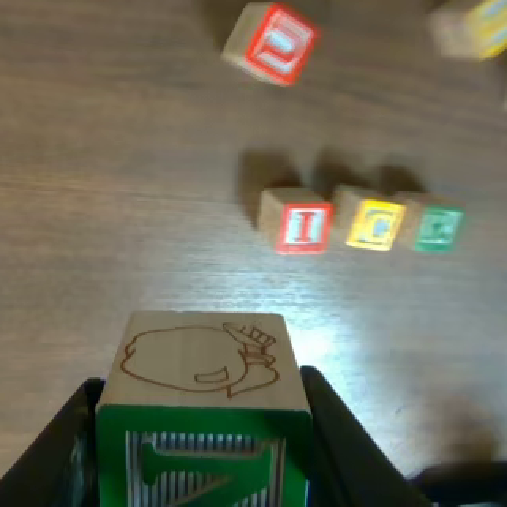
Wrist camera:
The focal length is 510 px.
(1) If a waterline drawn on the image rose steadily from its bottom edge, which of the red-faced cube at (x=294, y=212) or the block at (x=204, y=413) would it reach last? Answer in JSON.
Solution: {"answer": "the red-faced cube"}
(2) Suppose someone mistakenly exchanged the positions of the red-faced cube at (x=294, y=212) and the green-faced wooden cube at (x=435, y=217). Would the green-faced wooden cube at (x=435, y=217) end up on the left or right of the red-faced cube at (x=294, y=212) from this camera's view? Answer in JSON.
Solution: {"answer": "left"}
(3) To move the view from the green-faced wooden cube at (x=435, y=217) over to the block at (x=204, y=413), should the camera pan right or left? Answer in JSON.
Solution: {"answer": "left"}
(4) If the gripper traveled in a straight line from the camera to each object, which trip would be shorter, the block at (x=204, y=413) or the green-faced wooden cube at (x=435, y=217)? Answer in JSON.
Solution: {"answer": "the block"}
